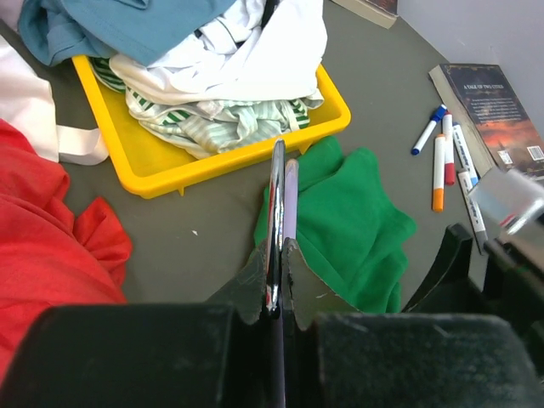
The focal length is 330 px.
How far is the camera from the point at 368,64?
0.50 metres

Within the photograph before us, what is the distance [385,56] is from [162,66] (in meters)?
0.36

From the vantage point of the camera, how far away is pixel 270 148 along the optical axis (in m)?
0.32

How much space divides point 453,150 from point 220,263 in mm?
370

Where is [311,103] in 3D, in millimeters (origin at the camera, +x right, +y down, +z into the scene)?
(41, -117, 385)

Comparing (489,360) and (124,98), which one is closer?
(489,360)

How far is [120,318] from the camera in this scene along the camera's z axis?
0.110 ft

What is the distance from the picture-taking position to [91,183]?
0.32 meters

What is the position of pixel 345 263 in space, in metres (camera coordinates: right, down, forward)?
(0.070, 0.061, 0.338)

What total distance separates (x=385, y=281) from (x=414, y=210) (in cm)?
11.9

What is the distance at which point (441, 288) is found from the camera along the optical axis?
0.833 feet

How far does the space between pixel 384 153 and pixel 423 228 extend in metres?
0.11

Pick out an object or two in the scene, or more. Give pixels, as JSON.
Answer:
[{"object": "thin lavender hanger", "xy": [291, 200]}]

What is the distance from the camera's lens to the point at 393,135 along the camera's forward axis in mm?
462

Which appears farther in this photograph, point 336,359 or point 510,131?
point 510,131

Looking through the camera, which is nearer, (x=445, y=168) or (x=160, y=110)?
(x=160, y=110)

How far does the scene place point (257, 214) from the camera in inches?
14.19

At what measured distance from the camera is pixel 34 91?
0.28m
